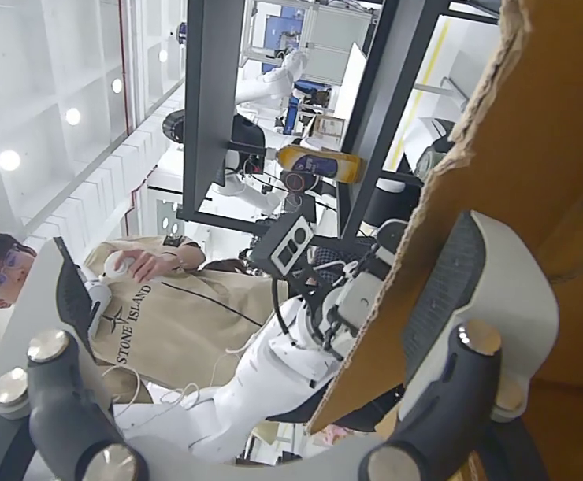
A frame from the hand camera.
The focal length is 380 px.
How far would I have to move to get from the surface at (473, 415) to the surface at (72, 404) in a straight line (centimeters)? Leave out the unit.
6.8
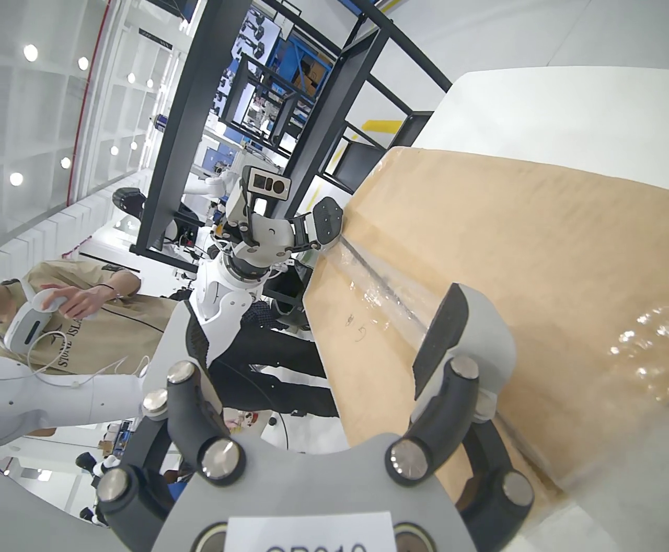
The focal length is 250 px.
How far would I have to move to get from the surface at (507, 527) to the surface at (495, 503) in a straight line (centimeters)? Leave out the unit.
0.5
